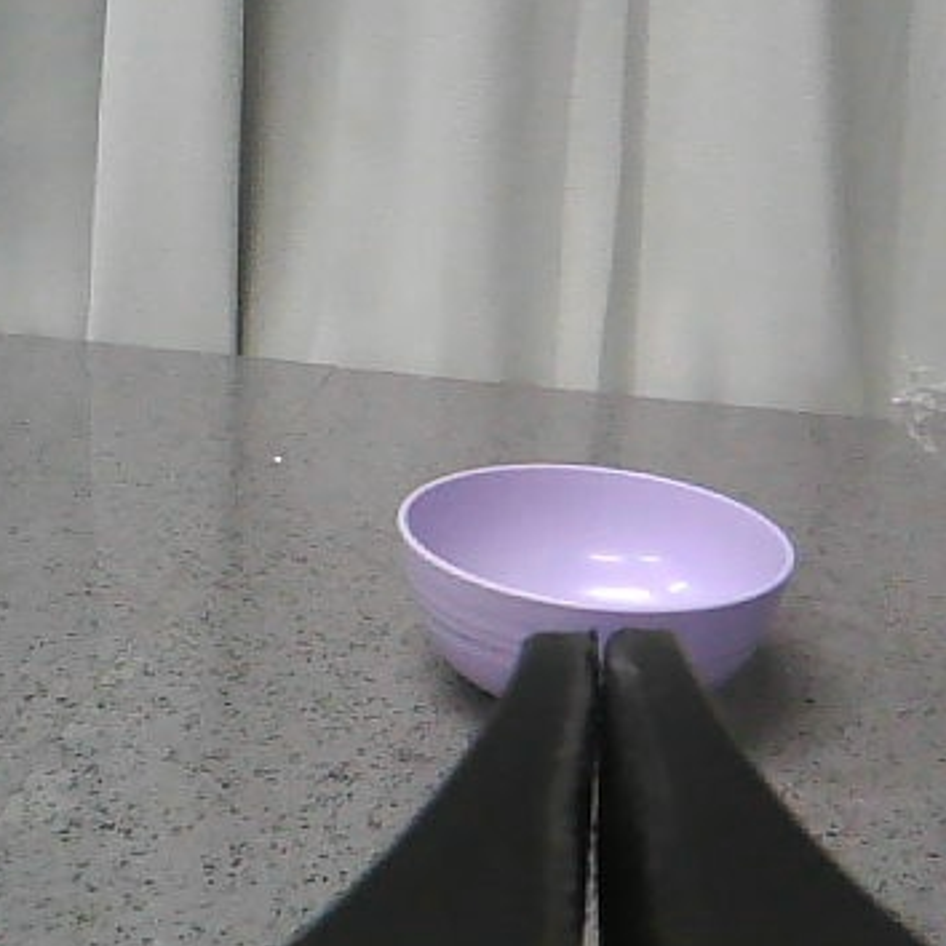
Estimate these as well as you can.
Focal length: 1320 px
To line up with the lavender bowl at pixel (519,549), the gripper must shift left.
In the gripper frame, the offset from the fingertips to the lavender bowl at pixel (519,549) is 0.028 m left, 0.159 m down and 0.339 m forward.
